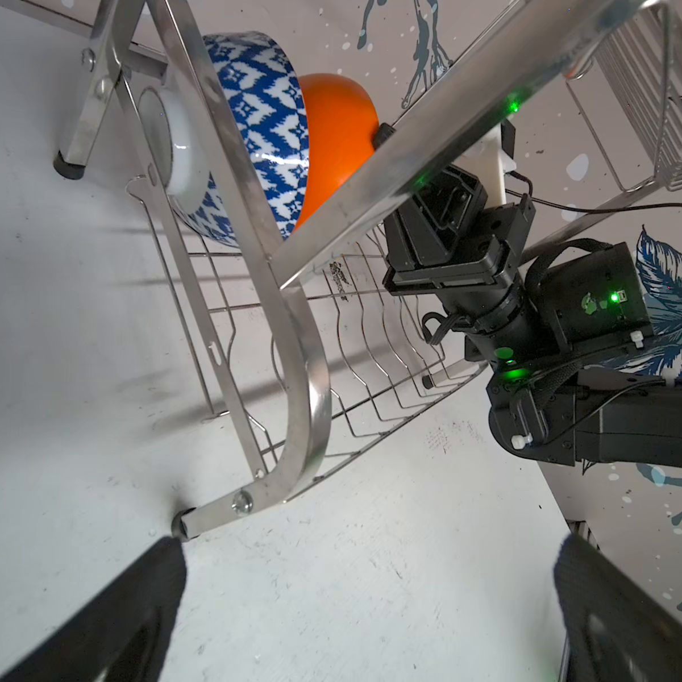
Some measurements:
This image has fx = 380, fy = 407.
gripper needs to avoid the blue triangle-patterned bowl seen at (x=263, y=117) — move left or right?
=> right
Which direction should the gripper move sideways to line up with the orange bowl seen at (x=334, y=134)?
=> left
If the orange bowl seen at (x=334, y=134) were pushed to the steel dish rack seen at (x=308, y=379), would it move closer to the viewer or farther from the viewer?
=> closer
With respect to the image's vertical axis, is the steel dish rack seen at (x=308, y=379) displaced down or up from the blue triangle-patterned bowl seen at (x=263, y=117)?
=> down
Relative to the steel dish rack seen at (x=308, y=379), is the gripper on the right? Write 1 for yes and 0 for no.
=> 1
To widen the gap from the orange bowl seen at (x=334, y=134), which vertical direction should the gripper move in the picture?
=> down
